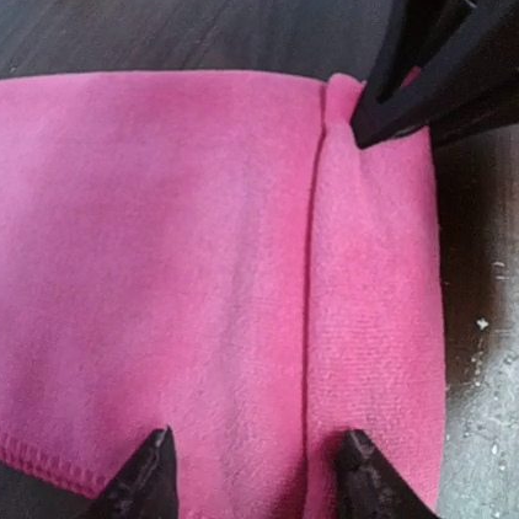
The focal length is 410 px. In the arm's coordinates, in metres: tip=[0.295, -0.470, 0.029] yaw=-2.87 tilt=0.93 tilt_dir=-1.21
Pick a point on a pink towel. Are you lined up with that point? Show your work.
Pink towel: pixel (100, 260)
Where the gripper would land, going straight down: (260, 450)
Error right in the image ≈ -0.053 m
Error up in the image ≈ 0.056 m
Image right, in the arm's axes = (cos(yaw), sin(yaw)) = (cos(-2.87), sin(-2.87)) = (-0.963, -0.268)
Image up, in the arm's axes = (-sin(yaw), cos(yaw)) = (0.268, -0.963)
Move = error right · image right + error up · image up = -0.053 · (-0.963, -0.268) + 0.056 · (0.268, -0.963) = (0.066, -0.040) m
Target = tip + move = (0.295, -0.470) + (0.066, -0.040) = (0.361, -0.510) m
Distance to move = √(0.066² + (-0.040)²) = 0.077 m
Lined up (within 0.02 m)? 0.077 ≥ 0.02, so no
